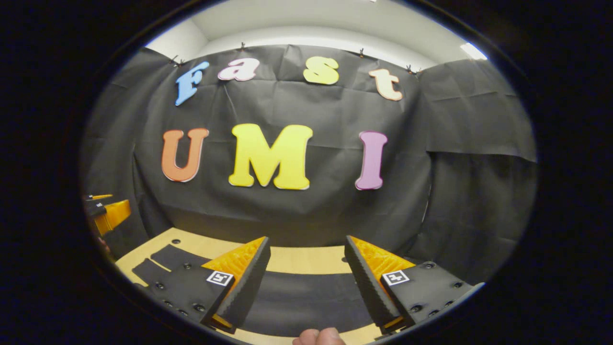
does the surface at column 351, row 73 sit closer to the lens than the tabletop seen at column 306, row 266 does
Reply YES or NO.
NO

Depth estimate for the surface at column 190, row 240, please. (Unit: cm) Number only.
56.7

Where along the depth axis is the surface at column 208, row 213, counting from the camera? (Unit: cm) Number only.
61.0

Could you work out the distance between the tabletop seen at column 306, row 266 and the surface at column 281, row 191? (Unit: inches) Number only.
15.0

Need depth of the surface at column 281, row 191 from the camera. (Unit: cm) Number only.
65.2

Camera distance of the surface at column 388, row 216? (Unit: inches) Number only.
29.0

